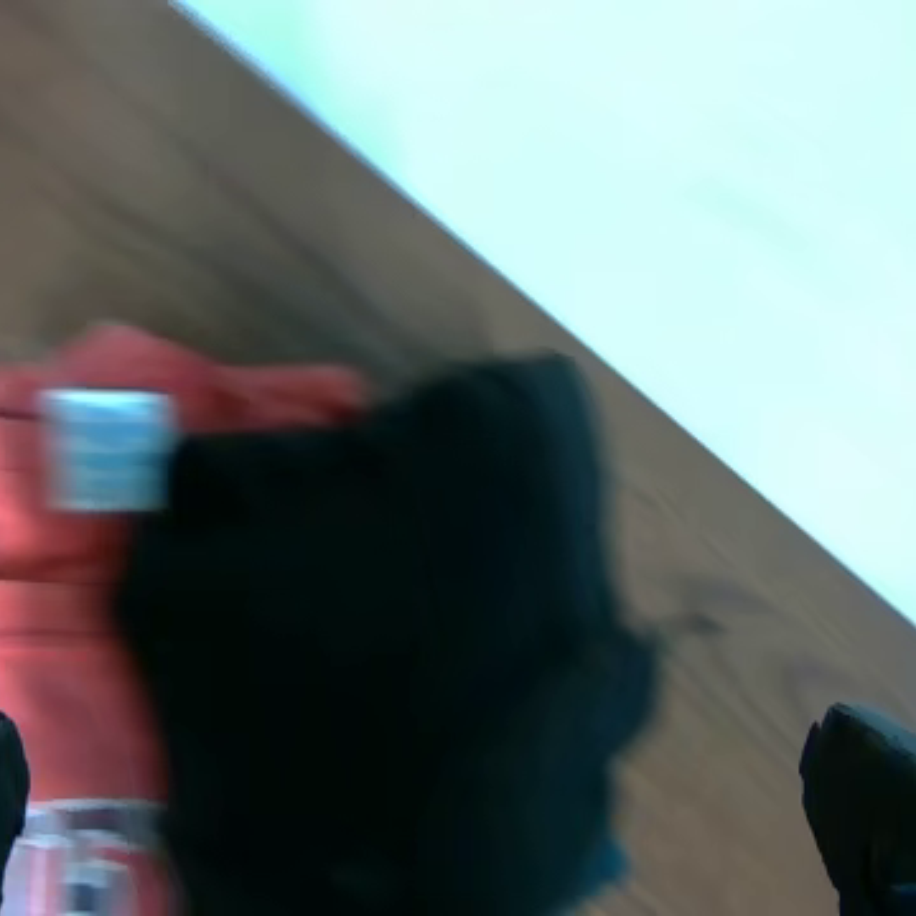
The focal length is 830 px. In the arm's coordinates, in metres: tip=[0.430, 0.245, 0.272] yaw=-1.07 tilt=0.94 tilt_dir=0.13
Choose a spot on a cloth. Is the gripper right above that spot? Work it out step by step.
Cloth: at (47, 670)
Where the gripper would land: (167, 778)
Gap right in the image ≈ -0.033 m
Gap up in the image ≈ 0.026 m
Image right, in the arm's axes = (cos(yaw), sin(yaw)) = (cos(-1.07), sin(-1.07)) = (0.480, -0.877)
Image up, in the arm's axes = (-sin(yaw), cos(yaw)) = (0.877, 0.480)
Move = gap right · image right + gap up · image up = -0.033 · (0.480, -0.877) + 0.026 · (0.877, 0.480) = (0.007, 0.041) m
Goal = tip + move = (0.430, 0.245) + (0.007, 0.041) = (0.437, 0.286) m
Distance to move = √(0.007² + 0.041²) = 0.042 m
Lined up (within 0.02 m)? 0.042 ≥ 0.02, so no
